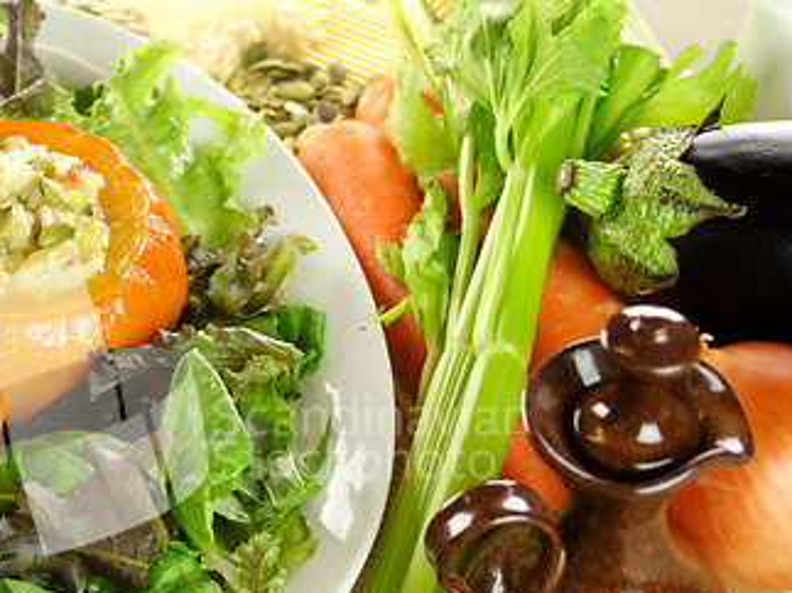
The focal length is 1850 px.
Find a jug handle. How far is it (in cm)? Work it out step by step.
Position in the image: (479, 525)
Edge pixels: (437, 574), (543, 501)
Size in the image = √((543 - 437)² + (574 - 501)²) = 129 px
Real size ≈ 3.6 cm
Distance = focal length × real size / size in the image = 1850 × 3.6 / 129 = 51.6 cm
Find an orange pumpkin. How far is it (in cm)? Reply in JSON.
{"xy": [57, 314], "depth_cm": 58.8}
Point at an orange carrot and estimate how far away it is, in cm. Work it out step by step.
Position in the image: (371, 219)
Edge pixels: (342, 121), (415, 393)
Size in the image = √((415 - 342)² + (393 - 121)²) = 282 px
Real size ≈ 10.5 cm
Distance = focal length × real size / size in the image = 1850 × 10.5 / 282 = 68.9 cm
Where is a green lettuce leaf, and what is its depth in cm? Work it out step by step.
Position in the image: (177, 143)
Edge pixels: (118, 62), (246, 229)
Size in the image = √((246 - 118)² + (229 - 62)²) = 210 px
Real size ≈ 7.6 cm
Distance = focal length × real size / size in the image = 1850 × 7.6 / 210 = 67.0 cm
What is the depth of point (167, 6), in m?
0.76
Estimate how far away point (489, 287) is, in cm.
62.4
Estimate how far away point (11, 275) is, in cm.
59.2
